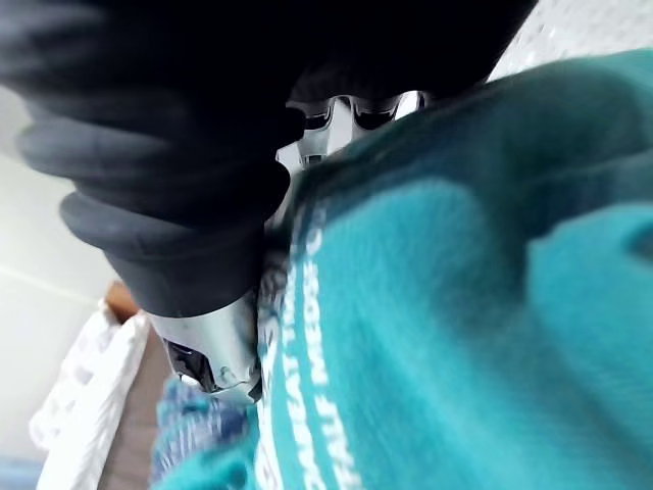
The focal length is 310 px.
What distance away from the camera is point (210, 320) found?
70 mm

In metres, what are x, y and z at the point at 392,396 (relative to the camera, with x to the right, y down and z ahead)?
(0.012, 0.023, 0.050)

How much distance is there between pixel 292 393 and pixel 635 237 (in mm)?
68

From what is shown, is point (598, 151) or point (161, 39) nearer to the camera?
point (161, 39)

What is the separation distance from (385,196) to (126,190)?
0.05 m

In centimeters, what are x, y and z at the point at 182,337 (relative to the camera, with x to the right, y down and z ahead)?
(-3.1, 1.8, 7.1)

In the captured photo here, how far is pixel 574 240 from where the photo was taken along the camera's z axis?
65mm

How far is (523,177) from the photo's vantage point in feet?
0.22

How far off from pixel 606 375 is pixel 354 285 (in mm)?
44

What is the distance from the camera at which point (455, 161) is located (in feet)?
0.20

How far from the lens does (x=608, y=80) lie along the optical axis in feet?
0.23

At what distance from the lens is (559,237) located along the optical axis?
0.07m

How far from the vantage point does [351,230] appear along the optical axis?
63 millimetres

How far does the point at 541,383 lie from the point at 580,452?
10 millimetres

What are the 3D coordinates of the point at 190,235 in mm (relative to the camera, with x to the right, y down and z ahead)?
(-25, -4, 61)

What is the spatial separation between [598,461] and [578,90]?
0.241 ft

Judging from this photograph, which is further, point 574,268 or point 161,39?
point 574,268

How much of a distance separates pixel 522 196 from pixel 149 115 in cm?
7.4

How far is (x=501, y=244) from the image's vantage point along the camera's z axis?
0.209 feet

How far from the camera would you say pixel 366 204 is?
0.202 ft
